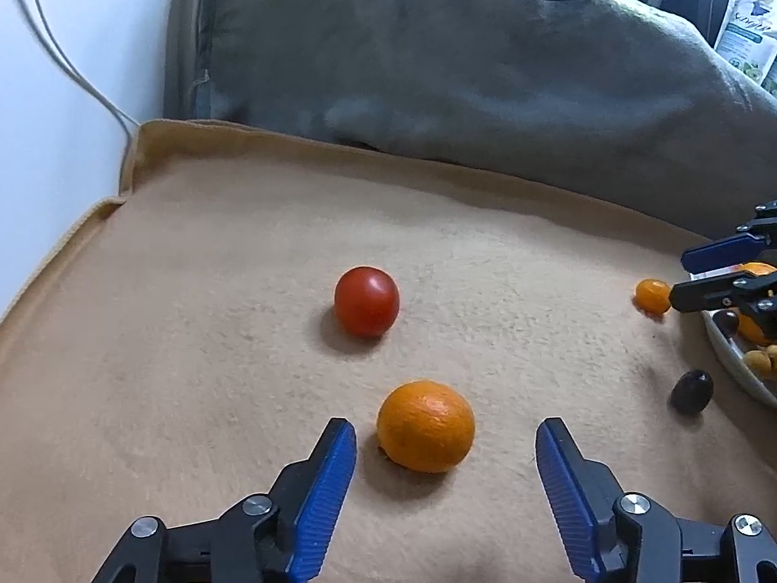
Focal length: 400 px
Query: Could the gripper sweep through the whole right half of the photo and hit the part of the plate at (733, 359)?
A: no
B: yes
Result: B
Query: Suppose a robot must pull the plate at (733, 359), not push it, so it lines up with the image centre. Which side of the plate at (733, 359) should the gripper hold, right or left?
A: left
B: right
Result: A
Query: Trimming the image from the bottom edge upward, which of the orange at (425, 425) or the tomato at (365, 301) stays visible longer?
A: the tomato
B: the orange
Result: A
